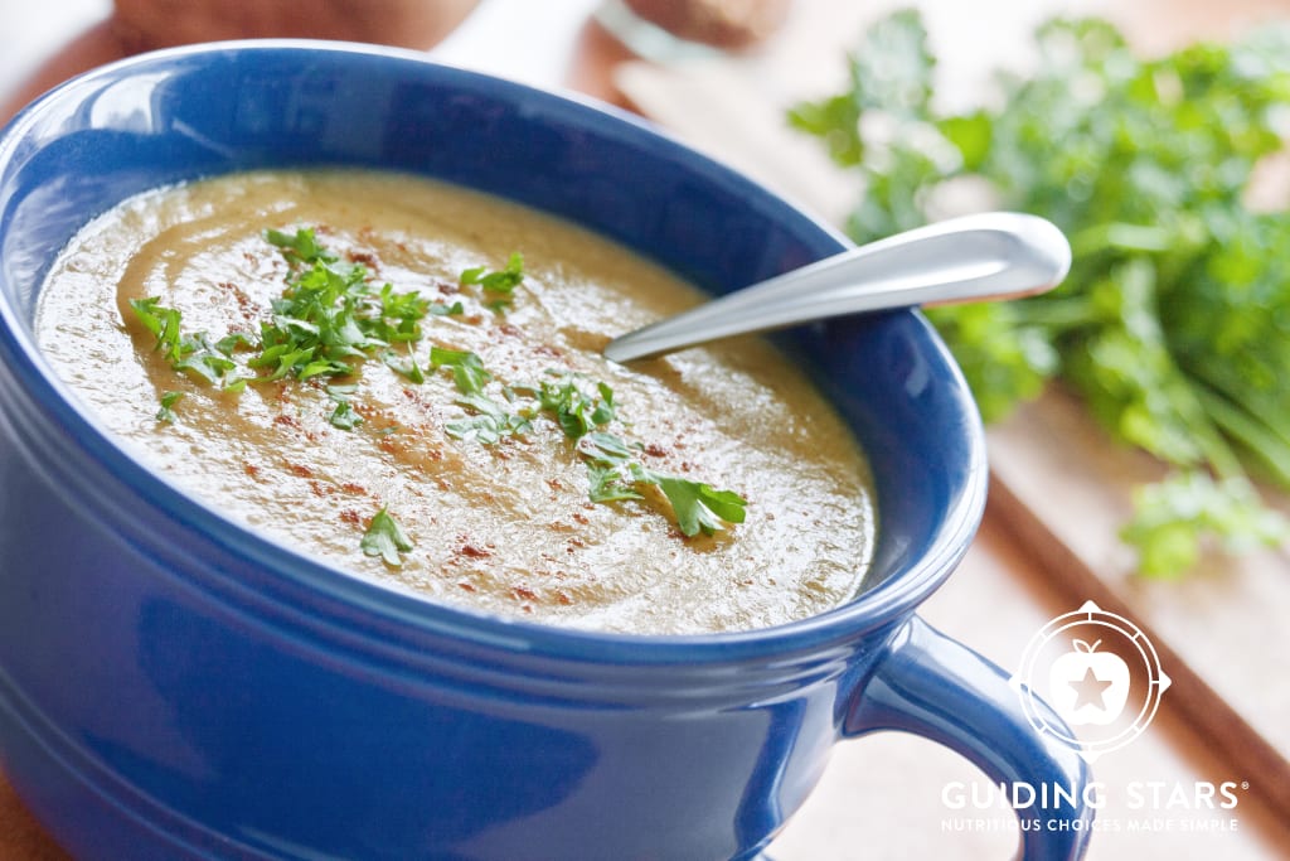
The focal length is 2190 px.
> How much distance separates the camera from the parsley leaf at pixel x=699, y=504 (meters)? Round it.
Depth: 0.26 meters.
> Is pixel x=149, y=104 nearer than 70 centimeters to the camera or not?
Yes.
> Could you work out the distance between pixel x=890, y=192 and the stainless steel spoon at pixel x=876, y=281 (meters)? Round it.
I'd say 0.11 meters.
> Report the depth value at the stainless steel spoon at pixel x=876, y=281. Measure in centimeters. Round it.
About 28 centimeters.
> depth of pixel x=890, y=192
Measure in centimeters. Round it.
I'd say 39 centimeters.
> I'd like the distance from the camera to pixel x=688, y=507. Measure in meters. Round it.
I'd estimate 0.26 meters.
